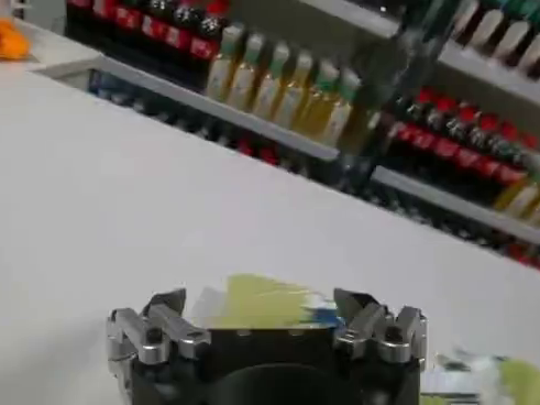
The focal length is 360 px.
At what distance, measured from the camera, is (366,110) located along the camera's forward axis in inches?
39.31

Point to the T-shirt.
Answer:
[267,298]

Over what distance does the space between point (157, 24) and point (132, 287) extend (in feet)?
2.99

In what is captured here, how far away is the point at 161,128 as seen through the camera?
1.737 ft

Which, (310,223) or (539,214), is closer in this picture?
(310,223)

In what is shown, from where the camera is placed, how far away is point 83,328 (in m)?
0.21

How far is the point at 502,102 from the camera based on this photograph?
1.33 m

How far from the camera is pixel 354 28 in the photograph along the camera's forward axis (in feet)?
4.03

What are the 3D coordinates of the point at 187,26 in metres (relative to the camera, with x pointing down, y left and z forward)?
(-0.474, 0.225, 0.969)

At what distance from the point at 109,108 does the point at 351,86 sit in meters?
0.73

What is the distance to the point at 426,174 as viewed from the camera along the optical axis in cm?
114.8

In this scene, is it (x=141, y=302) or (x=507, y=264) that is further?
(x=507, y=264)

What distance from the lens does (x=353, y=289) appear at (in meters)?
0.37

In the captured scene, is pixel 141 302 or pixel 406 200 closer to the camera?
pixel 141 302

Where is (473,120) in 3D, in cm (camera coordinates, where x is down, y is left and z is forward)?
(-23.5, -58.2, 109.3)

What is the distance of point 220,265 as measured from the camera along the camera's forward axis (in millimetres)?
317

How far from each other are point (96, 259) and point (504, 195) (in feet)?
4.10
